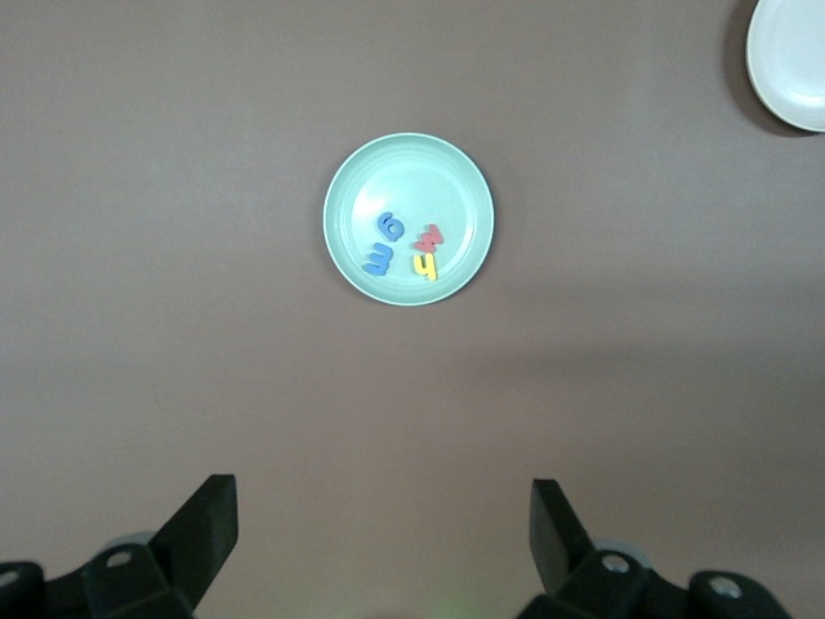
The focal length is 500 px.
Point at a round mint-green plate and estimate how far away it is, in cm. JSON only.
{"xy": [414, 177], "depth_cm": 59.1}
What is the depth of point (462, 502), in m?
0.669
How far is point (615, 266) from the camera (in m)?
0.616
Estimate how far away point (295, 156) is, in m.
0.593
